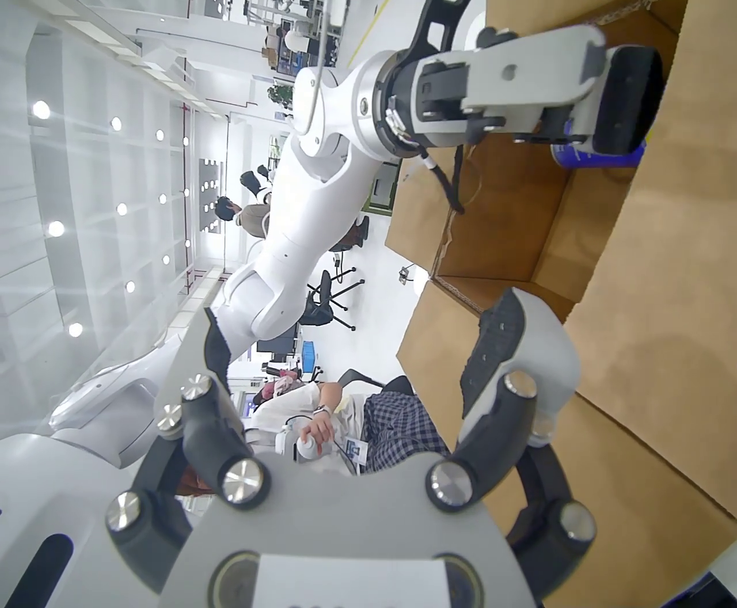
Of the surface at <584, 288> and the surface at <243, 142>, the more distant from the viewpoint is the surface at <243, 142>.
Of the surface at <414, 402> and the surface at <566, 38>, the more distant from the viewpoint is the surface at <414, 402>.
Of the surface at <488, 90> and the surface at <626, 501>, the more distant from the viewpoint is the surface at <626, 501>.
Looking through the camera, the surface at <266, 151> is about 536.3 cm away.
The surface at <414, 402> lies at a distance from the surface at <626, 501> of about 72.4 cm.
